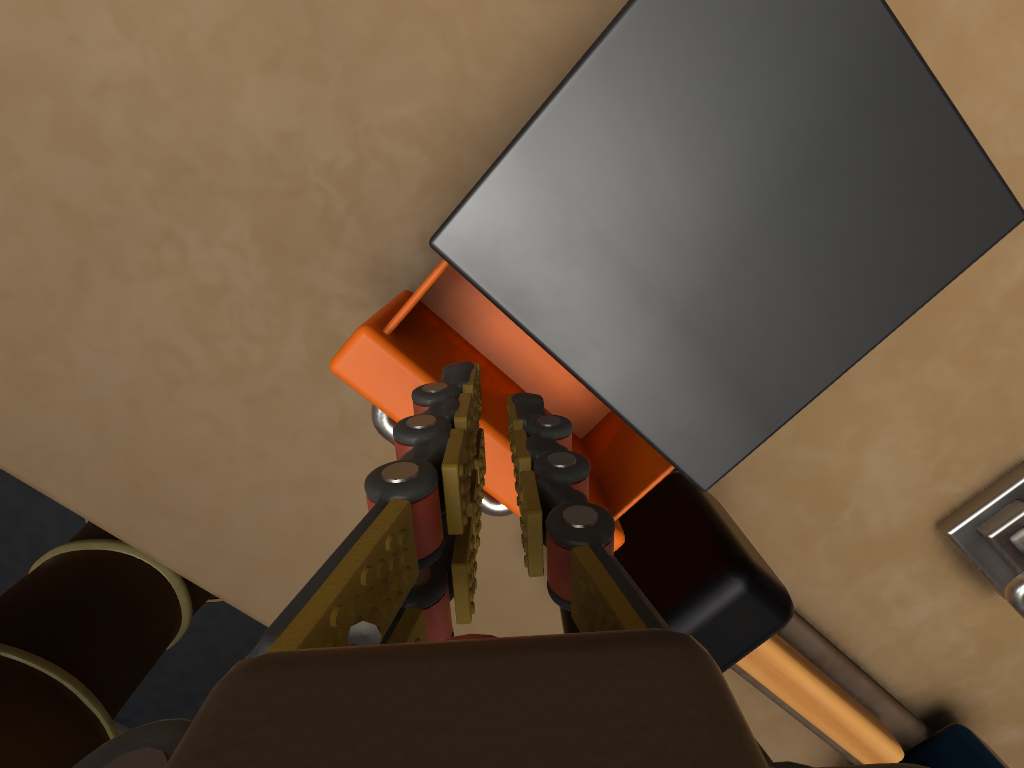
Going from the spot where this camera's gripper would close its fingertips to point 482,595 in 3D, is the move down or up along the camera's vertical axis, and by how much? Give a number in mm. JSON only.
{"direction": "down", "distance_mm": 170}

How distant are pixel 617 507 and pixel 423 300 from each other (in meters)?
0.181

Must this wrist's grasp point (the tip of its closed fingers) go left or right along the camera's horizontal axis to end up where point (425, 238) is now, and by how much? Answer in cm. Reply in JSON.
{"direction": "left", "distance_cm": 5.3}

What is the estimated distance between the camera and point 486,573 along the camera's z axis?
1.399 feet

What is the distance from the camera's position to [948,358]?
1.229 feet

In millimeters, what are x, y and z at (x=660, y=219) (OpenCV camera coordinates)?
(61, -67, 200)

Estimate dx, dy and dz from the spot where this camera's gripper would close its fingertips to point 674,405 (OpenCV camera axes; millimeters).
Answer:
(81, -8, 60)

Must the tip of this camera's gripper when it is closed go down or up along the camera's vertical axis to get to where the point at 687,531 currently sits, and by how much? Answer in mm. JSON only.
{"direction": "down", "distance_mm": 75}

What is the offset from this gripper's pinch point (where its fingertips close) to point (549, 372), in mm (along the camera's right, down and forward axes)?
(32, -27, 181)

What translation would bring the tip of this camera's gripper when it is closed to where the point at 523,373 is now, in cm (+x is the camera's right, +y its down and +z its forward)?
(1.4, -2.6, 18.0)

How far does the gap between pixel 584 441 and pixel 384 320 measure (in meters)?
0.180

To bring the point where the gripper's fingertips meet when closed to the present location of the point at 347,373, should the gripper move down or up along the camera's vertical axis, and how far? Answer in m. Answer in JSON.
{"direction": "up", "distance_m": 0.023}

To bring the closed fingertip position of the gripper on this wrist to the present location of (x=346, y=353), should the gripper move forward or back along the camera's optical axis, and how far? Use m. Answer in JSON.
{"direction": "forward", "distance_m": 0.057}

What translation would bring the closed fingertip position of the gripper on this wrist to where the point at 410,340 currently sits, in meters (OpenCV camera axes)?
(-0.046, -0.041, 0.083)

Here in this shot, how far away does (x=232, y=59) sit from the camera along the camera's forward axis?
0.295 metres

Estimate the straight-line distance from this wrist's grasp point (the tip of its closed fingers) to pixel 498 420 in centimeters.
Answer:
8.9

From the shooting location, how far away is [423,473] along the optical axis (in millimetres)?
100

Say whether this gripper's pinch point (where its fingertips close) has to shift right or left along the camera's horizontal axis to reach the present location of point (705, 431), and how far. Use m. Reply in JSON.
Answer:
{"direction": "right", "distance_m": 0.098}

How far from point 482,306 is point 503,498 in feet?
0.452

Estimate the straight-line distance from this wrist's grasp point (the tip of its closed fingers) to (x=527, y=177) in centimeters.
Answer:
10.4
